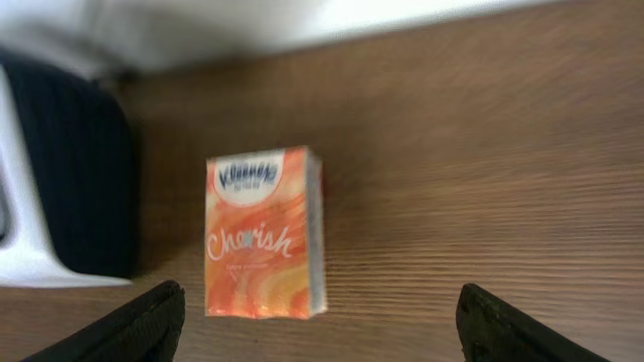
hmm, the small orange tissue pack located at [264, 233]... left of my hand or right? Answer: In this image, the small orange tissue pack located at [264, 233] sits on the gripper's left.
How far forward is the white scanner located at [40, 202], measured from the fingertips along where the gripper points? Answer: The approach depth from the fingertips to the white scanner located at [40, 202] is about 2 in.
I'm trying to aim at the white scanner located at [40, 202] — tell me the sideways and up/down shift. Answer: In the wrist camera view, aligning the jaws with the white scanner located at [40, 202] takes a move of 5 in left and 0 in up.
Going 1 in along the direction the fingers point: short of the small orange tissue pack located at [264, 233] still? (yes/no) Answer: Yes.
